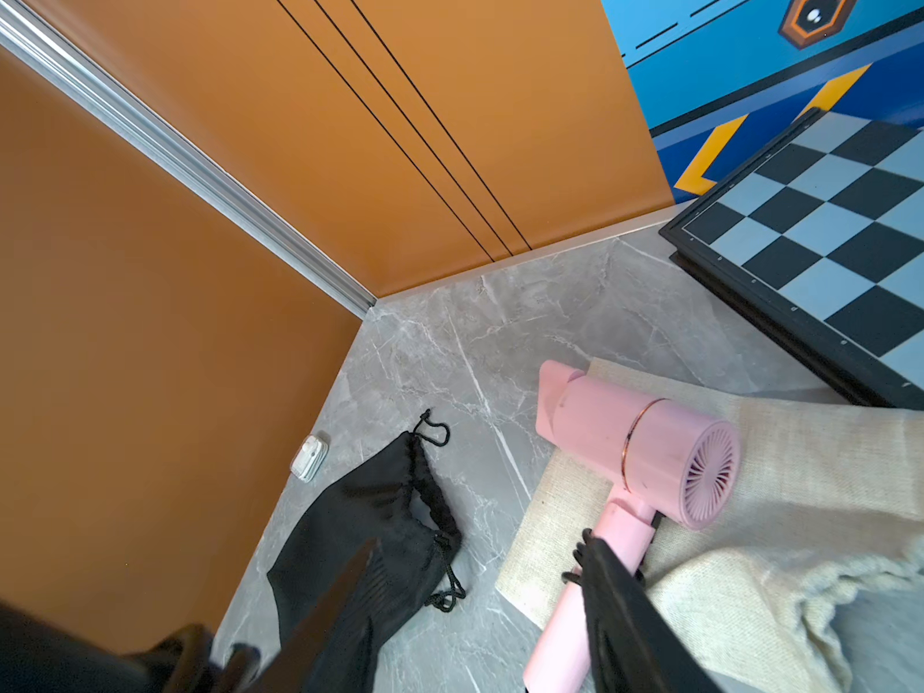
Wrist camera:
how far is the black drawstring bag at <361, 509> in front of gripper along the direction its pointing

9.7 inches

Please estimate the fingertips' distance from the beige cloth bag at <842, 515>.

9.3 inches

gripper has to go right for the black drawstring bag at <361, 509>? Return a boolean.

False

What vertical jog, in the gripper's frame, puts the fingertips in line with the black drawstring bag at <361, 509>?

Down by 10.5 inches

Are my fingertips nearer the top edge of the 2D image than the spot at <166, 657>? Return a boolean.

True

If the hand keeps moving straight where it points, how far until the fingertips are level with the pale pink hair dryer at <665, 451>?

4.6 inches

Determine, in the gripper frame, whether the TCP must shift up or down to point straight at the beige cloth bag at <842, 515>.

Down

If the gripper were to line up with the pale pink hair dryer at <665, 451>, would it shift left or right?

Right

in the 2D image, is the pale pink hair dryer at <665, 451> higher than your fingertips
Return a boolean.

True

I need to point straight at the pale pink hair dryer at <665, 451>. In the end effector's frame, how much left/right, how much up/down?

Right by 4.3 inches, down by 2.8 inches

